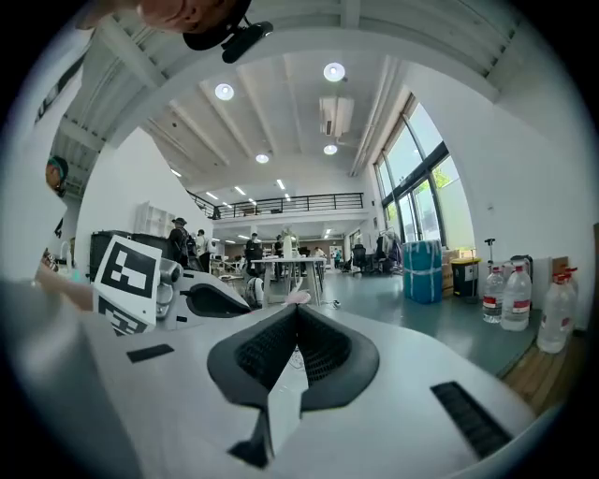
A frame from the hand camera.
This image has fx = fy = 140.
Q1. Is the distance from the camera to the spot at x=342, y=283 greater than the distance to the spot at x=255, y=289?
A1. Yes

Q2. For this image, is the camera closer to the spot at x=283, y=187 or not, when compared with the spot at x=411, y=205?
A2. No

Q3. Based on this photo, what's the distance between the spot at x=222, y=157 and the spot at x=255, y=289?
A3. 21.8 feet

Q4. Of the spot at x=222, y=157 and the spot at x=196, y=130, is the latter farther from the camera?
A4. No

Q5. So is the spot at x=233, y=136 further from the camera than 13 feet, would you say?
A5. Yes

